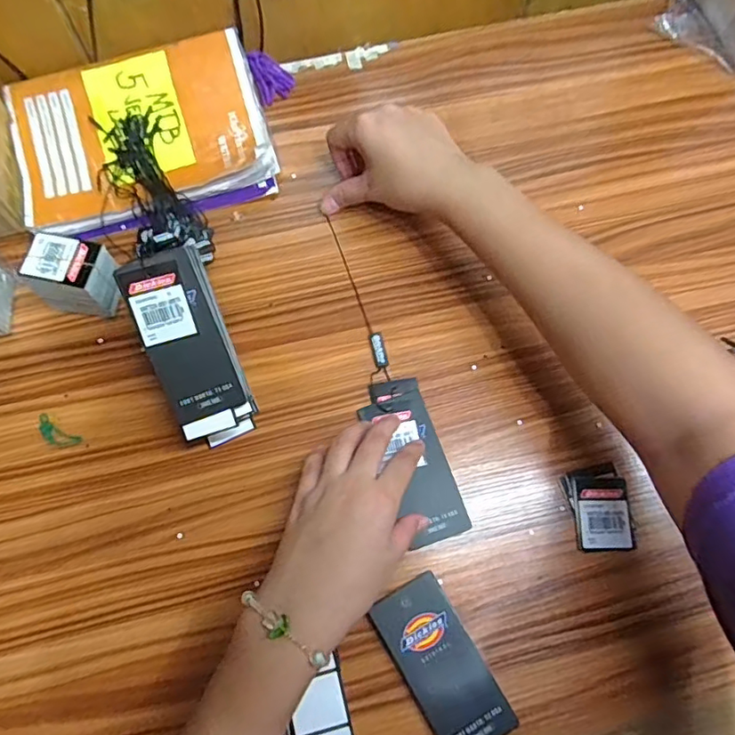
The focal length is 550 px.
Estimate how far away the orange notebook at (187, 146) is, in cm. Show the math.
Opposite edges: (18, 170), (264, 109)
True span ≈ 21.3 cm
Span in the image = √((264 - 18)² + (170 - 109)²) = 253 px
Depth = focal length × true span / span in the image = 550 × 21.3 / 253 = 46.3 cm
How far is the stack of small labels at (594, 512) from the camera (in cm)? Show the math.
Opposite edges: (589, 466), (610, 552)
True span ≈ 6.3 cm
Span in the image = √((610 - 589)² + (552 - 466)²) = 89 px
Depth = focal length × true span / span in the image = 550 × 6.3 / 89 = 38.9 cm
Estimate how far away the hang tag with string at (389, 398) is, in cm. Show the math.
Opposite edges: (328, 220), (449, 539)
True span ≈ 26.0 cm
Span in the image = √((449 - 328)² + (539 - 220)²) = 341 px
Depth = focal length × true span / span in the image = 550 × 26.0 / 341 = 41.9 cm
